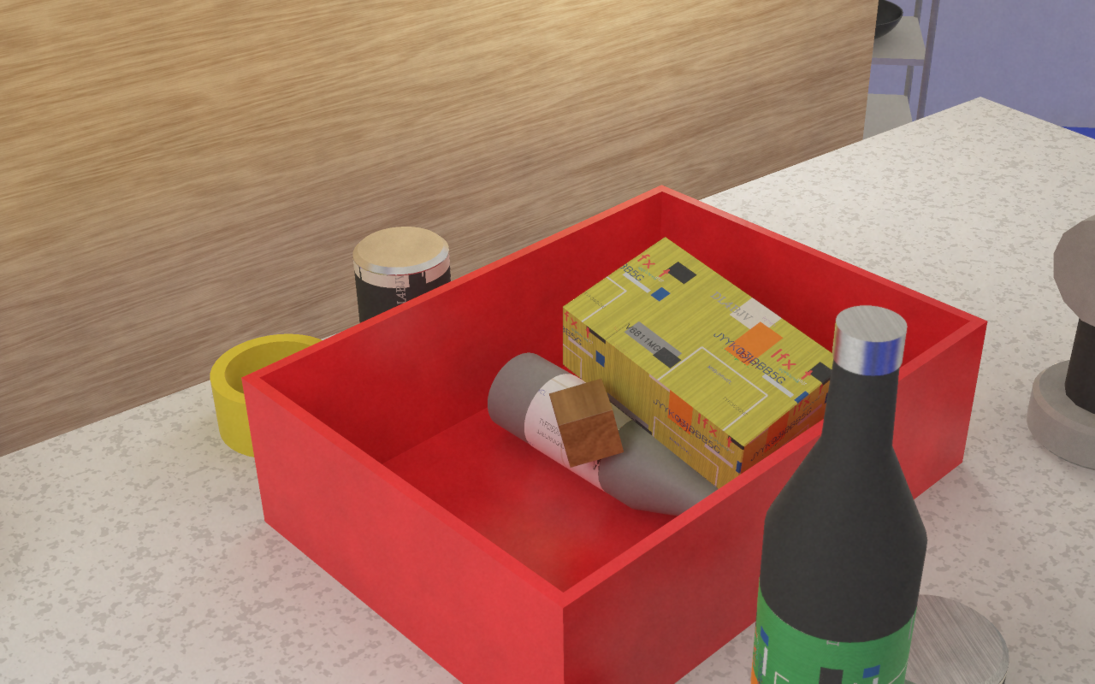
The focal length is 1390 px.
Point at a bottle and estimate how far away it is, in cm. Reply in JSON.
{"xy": [844, 530], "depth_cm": 62.2}
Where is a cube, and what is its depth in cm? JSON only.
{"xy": [586, 422], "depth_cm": 90.0}
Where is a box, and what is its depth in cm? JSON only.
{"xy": [696, 362], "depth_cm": 89.8}
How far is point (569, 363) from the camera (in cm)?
96.8
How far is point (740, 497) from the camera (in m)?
0.795
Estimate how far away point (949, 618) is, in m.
0.819
